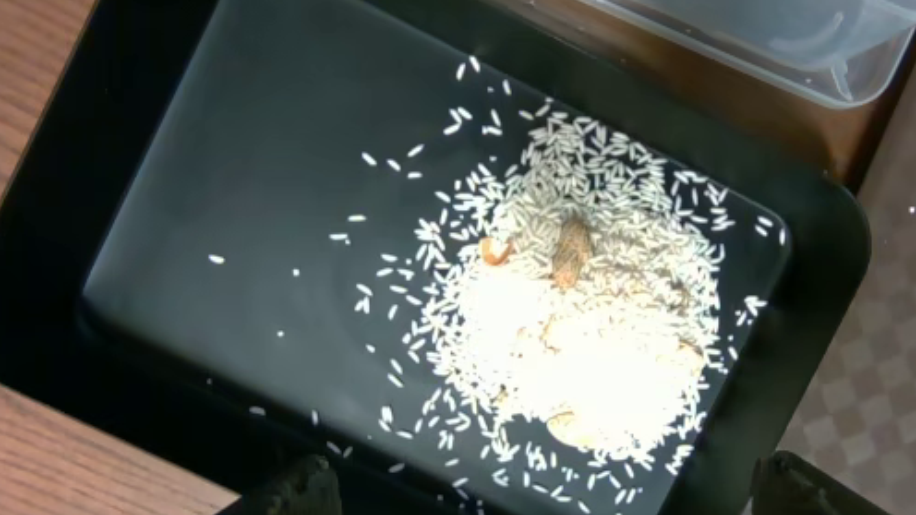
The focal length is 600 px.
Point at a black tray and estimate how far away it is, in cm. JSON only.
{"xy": [117, 368], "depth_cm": 23.3}
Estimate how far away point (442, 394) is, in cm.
24.1
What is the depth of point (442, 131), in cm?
23.6
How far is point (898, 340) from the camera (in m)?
0.247
